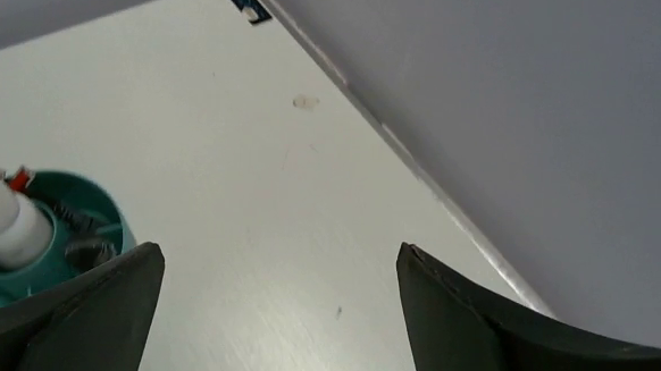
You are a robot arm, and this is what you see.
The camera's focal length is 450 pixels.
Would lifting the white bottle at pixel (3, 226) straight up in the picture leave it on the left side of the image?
yes
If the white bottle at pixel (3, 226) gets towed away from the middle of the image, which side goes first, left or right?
left
